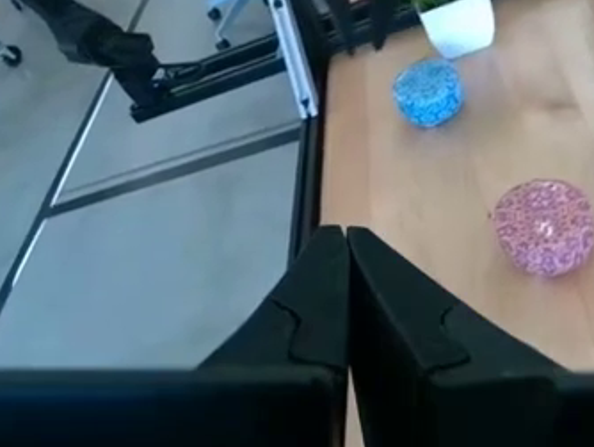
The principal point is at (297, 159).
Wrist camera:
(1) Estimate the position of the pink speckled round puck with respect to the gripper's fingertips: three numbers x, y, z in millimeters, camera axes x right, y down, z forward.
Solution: (155, 21, 274)
